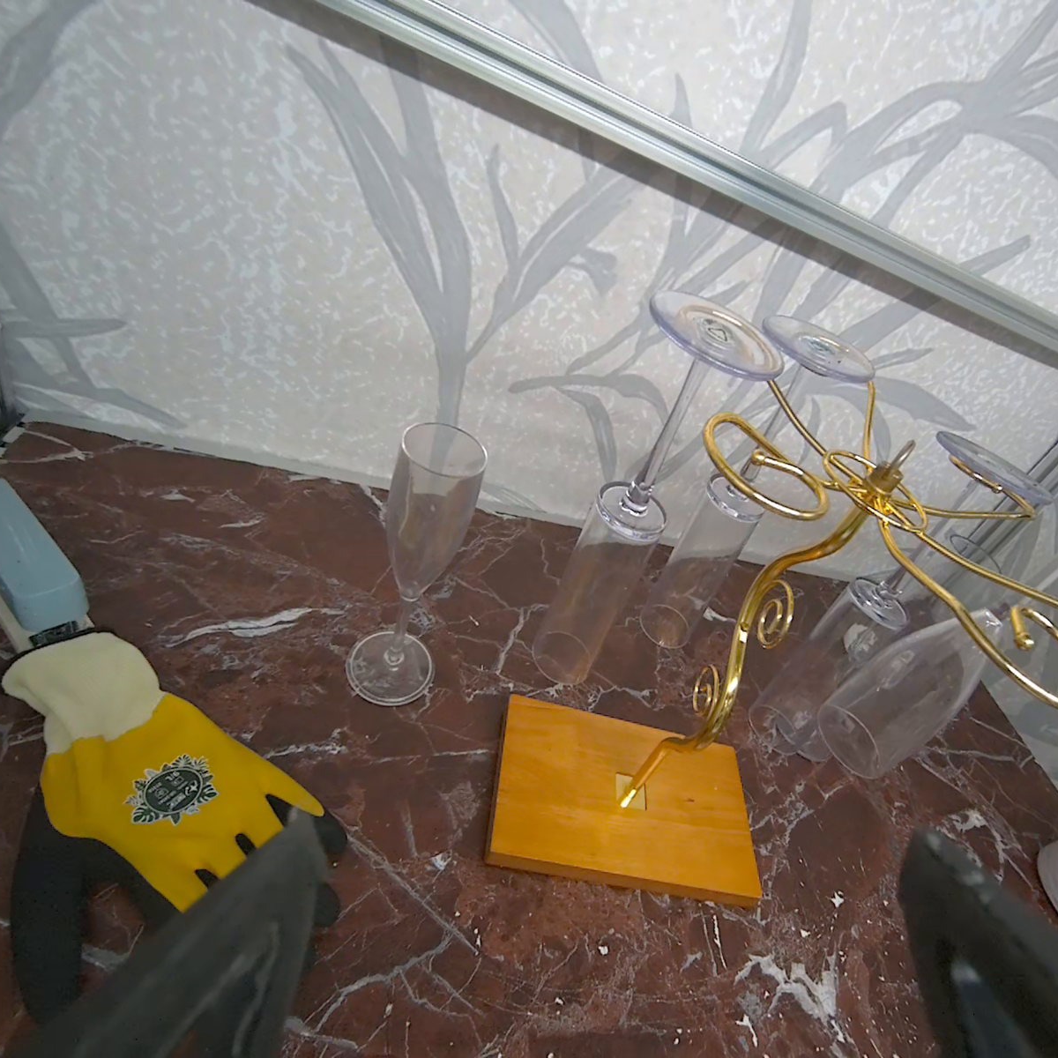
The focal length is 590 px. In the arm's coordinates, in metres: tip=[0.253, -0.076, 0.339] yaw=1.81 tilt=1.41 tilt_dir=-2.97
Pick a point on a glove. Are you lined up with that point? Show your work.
Glove: at (155, 796)
Where the gripper would land if lowered straight down: below the picture
Offset right in the picture ≈ -0.154 m
Offset up in the picture ≈ 0.138 m
Picture right, in the arm's axes = (cos(yaw), sin(yaw)) = (cos(1.81), sin(1.81)) = (-0.237, 0.972)
Picture up, in the arm's axes = (-sin(yaw), cos(yaw)) = (-0.972, -0.237)
Move = offset right × picture right + offset up × picture up = -0.154 × (-0.237, 0.972) + 0.138 × (-0.972, -0.237) = (-0.098, -0.182) m
Goal = tip + move = (0.253, -0.076) + (-0.098, -0.182) = (0.155, -0.258) m
Length of the move = √((-0.098)² + (-0.182)²) = 0.207 m
Lined up (within 0.02 m)? 0.207 ≥ 0.02, so no
